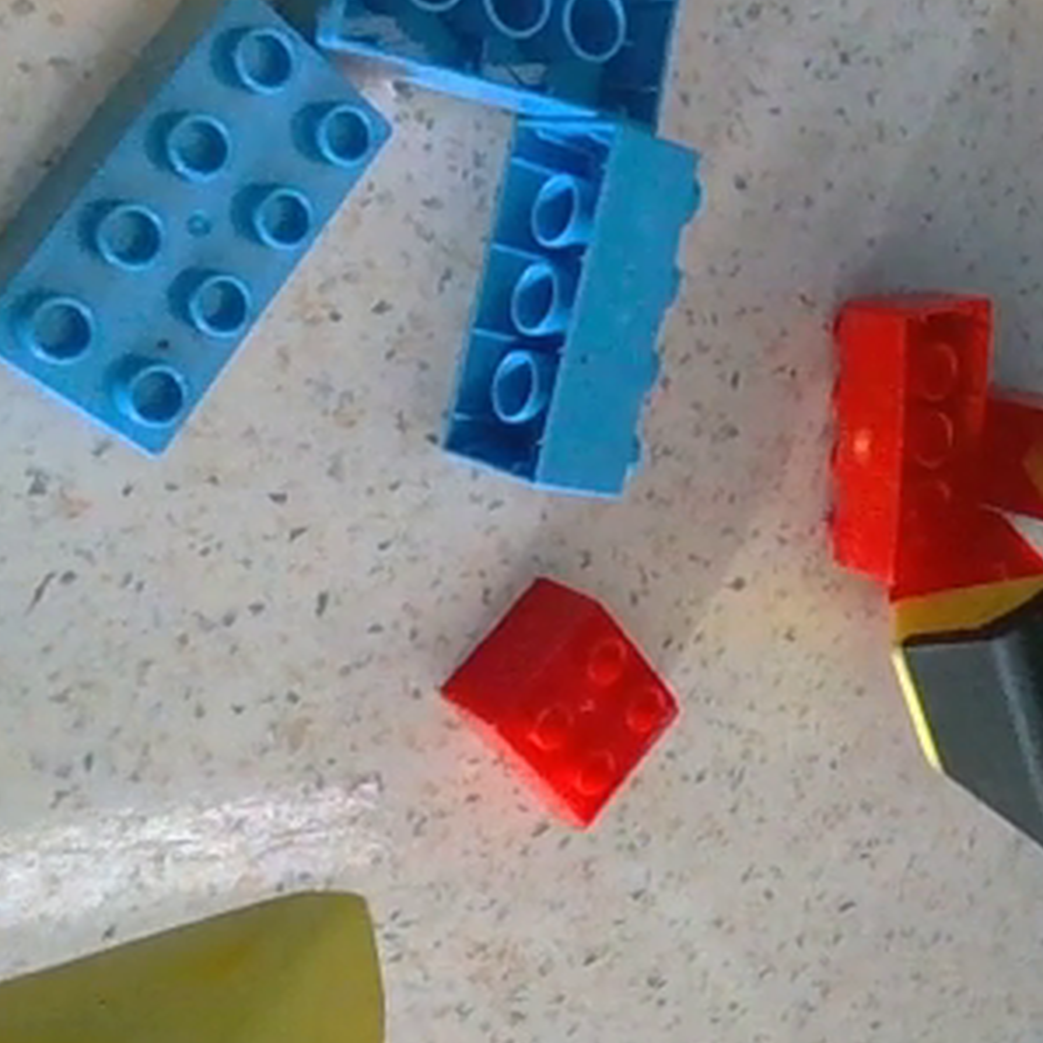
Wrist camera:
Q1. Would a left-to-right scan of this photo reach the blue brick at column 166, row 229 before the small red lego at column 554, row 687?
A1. yes

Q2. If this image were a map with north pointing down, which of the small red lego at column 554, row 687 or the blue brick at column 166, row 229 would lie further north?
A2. the small red lego

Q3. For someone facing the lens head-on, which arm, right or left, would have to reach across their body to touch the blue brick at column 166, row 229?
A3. left

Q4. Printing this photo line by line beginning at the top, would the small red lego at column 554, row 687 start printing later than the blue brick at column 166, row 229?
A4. yes

